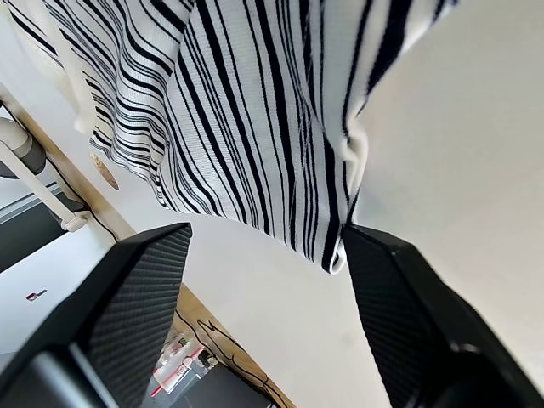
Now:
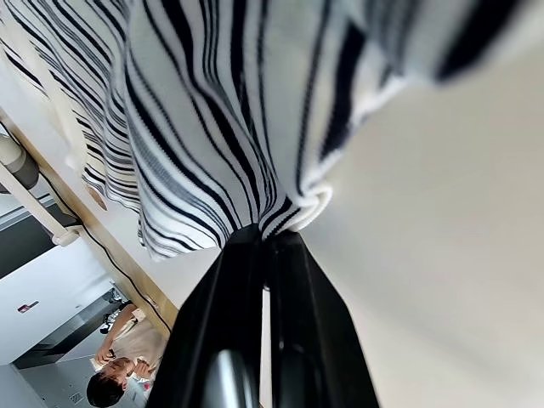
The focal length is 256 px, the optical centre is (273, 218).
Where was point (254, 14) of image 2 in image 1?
out of view
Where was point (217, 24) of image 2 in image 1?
out of view
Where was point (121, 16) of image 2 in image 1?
out of view
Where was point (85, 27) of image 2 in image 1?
out of view
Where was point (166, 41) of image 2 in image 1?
out of view
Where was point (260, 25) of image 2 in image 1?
out of view
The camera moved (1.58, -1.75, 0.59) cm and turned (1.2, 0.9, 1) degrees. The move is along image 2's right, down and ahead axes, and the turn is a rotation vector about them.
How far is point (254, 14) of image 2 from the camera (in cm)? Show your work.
Same point in image 1: out of view, so can't triangulate
Estimated depth ≈ 6.2 cm
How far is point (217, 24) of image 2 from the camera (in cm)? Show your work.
Same point in image 1: out of view, so can't triangulate
Estimated depth ≈ 6.8 cm
